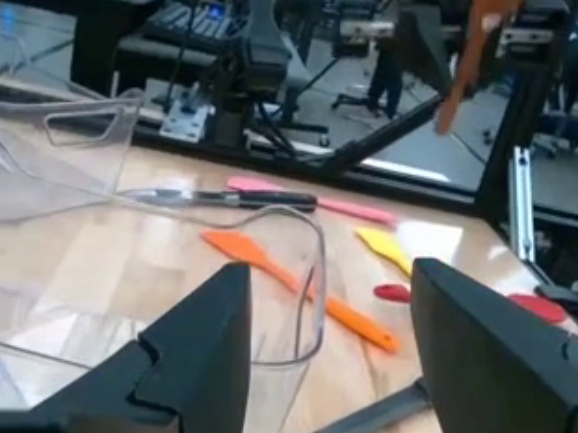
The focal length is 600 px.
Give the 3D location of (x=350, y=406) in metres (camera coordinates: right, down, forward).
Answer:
(0.038, 0.118, 0.388)

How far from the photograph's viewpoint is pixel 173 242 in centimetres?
52.9

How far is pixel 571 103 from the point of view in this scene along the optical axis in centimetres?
500.2

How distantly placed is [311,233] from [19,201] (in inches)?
10.97

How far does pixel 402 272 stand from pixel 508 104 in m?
0.308

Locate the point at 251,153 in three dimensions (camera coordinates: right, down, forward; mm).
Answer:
(-47, -80, 753)

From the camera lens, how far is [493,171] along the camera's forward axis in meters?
0.782

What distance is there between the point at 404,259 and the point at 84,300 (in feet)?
1.052

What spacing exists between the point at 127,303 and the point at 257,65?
38.8 cm

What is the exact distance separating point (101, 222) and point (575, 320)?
17.69 inches

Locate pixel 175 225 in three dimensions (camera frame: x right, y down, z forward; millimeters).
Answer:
(-106, 8, 561)

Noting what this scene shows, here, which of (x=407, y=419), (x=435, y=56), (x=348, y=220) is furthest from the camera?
(x=348, y=220)

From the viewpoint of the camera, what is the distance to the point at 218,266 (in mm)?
510

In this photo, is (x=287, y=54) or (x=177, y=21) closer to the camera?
(x=287, y=54)

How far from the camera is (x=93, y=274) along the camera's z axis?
0.451m

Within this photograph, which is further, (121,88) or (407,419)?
(121,88)

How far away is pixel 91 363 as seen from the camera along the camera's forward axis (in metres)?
0.363

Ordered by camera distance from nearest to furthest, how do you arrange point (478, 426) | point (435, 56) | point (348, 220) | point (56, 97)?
point (478, 426) → point (435, 56) → point (348, 220) → point (56, 97)

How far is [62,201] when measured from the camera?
54.1cm

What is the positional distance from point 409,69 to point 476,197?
376mm

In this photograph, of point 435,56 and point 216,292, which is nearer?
point 216,292

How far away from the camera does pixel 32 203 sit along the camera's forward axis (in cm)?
52.4

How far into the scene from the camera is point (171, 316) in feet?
0.273
